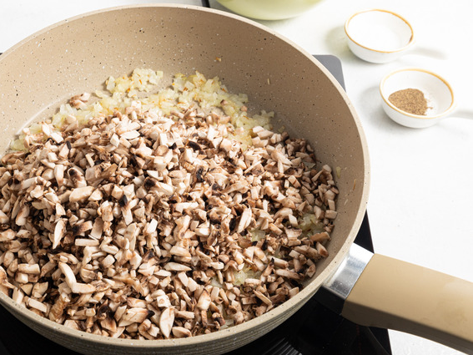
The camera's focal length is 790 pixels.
Operator: Find the distance between the white bowl at pixel x=429, y=90 and the small bowl with gold rim at pixel x=379, y=35. Write numbers in words.
Robot: eight centimetres
Operator: From where the camera is, is the small bowl with gold rim at pixel x=379, y=35 the more distant one compared to the spot at pixel x=148, y=282? Reply YES or NO.
Robot: YES
Operator: I need the actual distance from the spot at pixel x=113, y=262 to the spot at pixel x=425, y=195, not the on-screen one. Write numbers in words.
Robot: twenty-eight centimetres
Operator: Taking 50 centimetres as the threshold, is the white bowl at pixel x=429, y=90 beyond it from the camera? Reply YES or NO.
Robot: YES
